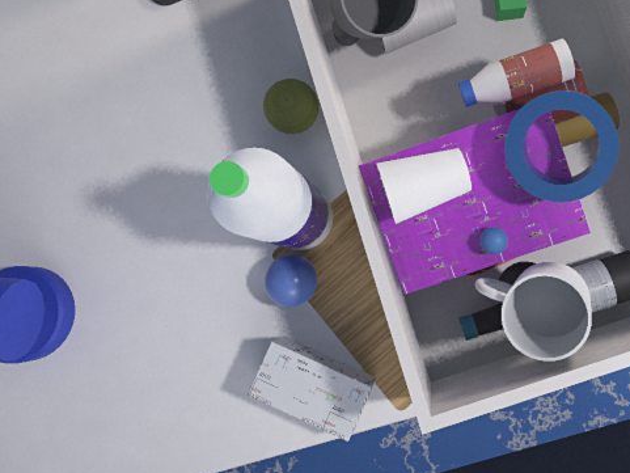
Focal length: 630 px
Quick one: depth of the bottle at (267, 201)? 597 millimetres
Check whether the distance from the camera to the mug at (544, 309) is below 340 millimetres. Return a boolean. False
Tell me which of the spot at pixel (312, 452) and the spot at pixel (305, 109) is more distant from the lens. The spot at pixel (312, 452)
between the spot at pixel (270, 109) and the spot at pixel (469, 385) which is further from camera The spot at pixel (270, 109)
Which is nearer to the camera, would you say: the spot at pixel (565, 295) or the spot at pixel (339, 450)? The spot at pixel (565, 295)
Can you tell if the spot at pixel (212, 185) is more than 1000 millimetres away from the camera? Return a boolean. False
